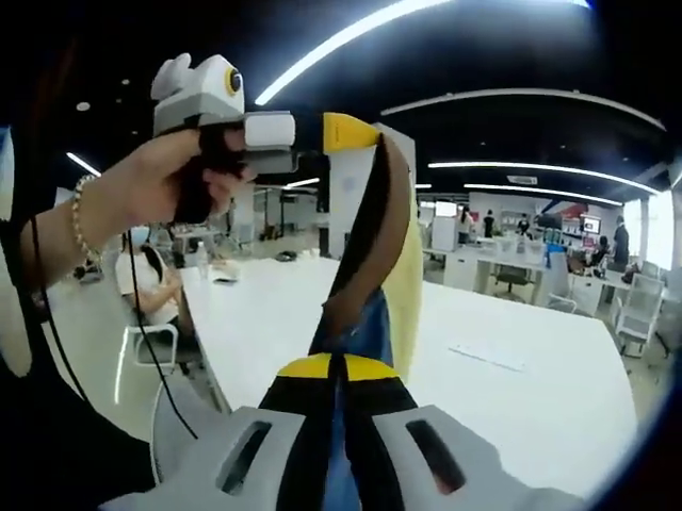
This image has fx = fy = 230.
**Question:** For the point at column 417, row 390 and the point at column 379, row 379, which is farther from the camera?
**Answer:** In this photo, of the point at column 417, row 390 and the point at column 379, row 379, the more distant one is the point at column 417, row 390.

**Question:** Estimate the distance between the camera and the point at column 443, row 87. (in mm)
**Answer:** The z-distance from the camera to the point at column 443, row 87 is 2048 mm.

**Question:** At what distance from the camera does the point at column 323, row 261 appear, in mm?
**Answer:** The camera depth at the point at column 323, row 261 is 1805 mm.

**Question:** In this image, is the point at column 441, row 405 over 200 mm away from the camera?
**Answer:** Yes.

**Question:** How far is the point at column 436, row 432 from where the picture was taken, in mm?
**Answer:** The point at column 436, row 432 appears at a camera distance of 46 mm.

